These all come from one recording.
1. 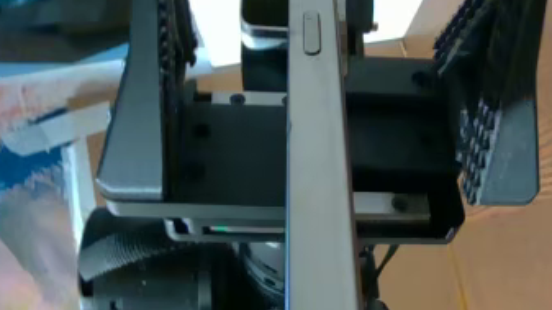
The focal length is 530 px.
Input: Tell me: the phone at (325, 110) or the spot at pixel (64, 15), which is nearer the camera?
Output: I'd say the phone at (325, 110).
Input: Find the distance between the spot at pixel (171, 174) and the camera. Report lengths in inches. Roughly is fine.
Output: 6 inches from the camera.
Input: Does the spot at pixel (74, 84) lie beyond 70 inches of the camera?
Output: No.
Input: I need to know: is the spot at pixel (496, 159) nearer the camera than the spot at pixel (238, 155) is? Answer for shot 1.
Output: Yes.
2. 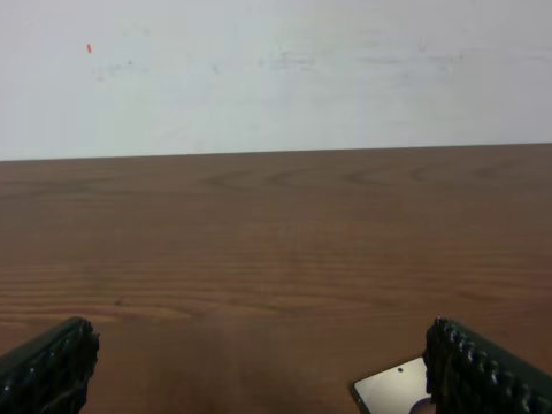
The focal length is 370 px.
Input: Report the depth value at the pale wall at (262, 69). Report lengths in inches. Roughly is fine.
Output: Roughly 22 inches.
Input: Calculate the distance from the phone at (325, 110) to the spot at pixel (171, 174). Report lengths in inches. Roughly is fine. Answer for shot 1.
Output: I get 3 inches.
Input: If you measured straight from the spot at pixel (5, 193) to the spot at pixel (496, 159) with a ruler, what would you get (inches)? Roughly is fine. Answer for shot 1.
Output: About 37 inches apart.
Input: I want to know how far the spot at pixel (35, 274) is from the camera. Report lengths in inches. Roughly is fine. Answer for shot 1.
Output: It's roughly 36 inches from the lens.
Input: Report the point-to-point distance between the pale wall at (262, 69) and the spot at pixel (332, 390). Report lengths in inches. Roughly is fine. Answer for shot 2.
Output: approx 18 inches
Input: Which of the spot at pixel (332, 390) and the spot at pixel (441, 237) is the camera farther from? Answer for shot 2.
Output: The spot at pixel (441, 237) is more distant.
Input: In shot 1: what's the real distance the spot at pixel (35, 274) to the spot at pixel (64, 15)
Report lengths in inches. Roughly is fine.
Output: Close to 17 inches.
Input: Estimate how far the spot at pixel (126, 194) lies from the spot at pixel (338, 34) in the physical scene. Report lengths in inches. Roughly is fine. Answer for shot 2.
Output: That's roughly 15 inches.
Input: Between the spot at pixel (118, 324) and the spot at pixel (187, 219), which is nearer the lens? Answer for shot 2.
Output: The nearer one is the spot at pixel (118, 324).
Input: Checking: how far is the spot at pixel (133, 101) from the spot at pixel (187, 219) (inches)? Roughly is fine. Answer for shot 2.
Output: It comes to 9 inches.
